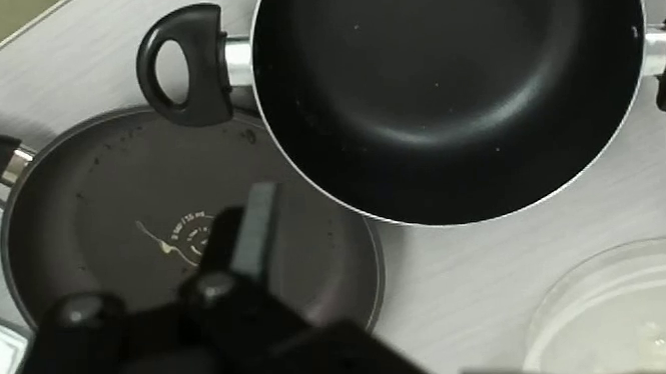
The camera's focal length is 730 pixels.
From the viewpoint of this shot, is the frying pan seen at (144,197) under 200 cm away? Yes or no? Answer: Yes
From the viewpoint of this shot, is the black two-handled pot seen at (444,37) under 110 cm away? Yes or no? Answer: Yes
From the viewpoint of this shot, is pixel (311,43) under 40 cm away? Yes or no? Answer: No
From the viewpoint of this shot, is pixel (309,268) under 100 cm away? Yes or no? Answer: Yes
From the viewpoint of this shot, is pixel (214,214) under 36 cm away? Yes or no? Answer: No
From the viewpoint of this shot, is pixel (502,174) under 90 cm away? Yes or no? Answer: Yes
